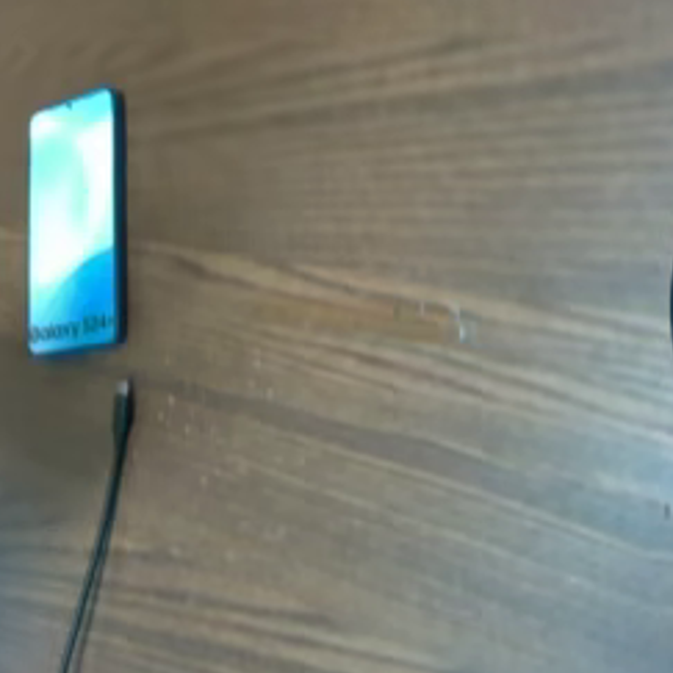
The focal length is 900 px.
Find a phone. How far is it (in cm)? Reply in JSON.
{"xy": [73, 128], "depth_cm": 55.5}
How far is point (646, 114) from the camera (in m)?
0.379
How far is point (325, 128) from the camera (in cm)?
46.5
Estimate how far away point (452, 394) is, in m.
0.407
